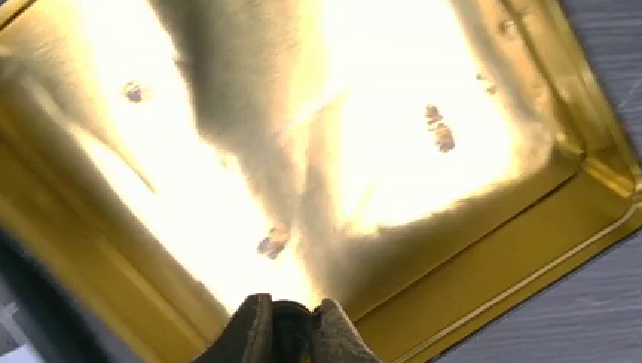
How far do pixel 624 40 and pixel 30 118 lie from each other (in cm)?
21.7

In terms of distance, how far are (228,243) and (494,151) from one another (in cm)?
10.8

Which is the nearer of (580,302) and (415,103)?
(415,103)

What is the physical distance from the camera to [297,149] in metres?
0.240

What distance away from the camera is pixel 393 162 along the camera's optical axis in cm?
24.6

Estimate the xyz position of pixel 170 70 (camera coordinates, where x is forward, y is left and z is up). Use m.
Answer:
(0.225, 0.053, 0.038)

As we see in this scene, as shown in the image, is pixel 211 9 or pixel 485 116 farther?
pixel 485 116

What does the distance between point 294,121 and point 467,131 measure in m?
0.065

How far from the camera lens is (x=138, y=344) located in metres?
0.203

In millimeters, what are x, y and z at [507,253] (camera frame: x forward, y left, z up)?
(245, -71, -28)

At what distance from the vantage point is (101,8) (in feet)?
0.710

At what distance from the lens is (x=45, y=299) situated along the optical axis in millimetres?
241

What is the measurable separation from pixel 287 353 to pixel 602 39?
178 millimetres

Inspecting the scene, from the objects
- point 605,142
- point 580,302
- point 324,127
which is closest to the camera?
point 605,142

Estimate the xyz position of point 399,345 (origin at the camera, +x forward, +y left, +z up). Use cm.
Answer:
(23.7, -2.9, -6.1)

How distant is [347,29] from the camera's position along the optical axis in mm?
228

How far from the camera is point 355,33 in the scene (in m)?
0.229

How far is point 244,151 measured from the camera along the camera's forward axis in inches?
9.37

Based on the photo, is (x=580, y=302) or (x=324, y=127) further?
(x=580, y=302)

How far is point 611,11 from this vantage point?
0.239m

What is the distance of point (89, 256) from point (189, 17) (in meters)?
0.089

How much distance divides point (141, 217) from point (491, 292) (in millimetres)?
132

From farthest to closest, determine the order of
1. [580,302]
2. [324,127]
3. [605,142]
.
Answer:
[580,302] → [324,127] → [605,142]
